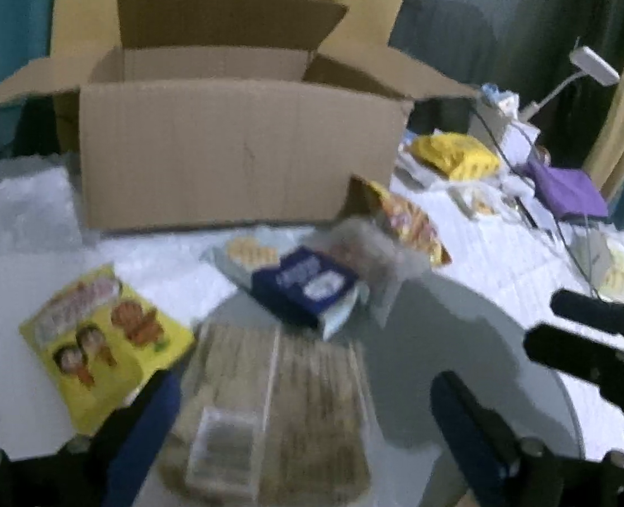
Prompt: does the spot at [373, 234] sit closer to the lens than the spot at [515, 252] does
Reply YES or NO.
Response: YES

Prompt: Which one's nearer, the spot at [201, 31] or the spot at [252, 91]?
Response: the spot at [252, 91]

Prompt: How far from the camera would you say the spot at [343, 66] is? Answer in m. Roughly is fine.
Response: 0.37m

Prompt: Would you say the spot at [172, 177] or the spot at [416, 0] is farther from the camera?
Response: the spot at [416, 0]

Prompt: What is the Euclidean distance between the spot at [373, 234] and the spot at [343, 66]? Answer in m. Roughly is fine.
Response: 0.25m

Prompt: Estimate how far the spot at [416, 0] lies from the spot at [252, 91] in the physical scene. Answer in m. Roughly is fine.
Response: 0.64m

